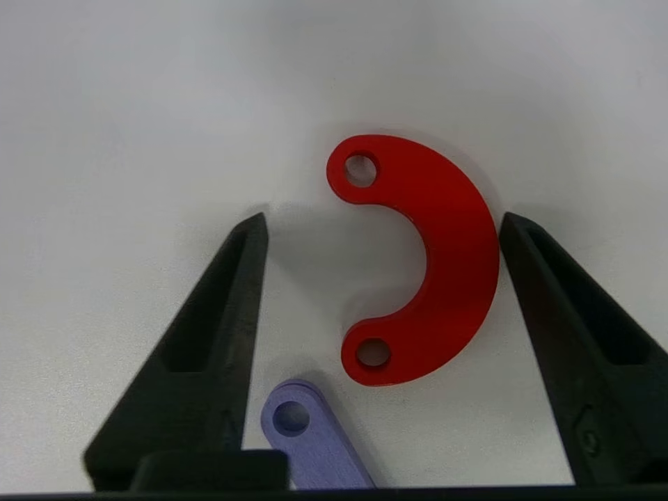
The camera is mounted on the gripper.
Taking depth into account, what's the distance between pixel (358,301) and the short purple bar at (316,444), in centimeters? 4.1cm
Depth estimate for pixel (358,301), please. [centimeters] 13.1cm
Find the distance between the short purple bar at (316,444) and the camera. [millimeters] 125mm
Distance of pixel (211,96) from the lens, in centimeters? 13.2cm
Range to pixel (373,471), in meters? 0.132m
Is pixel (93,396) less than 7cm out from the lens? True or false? false
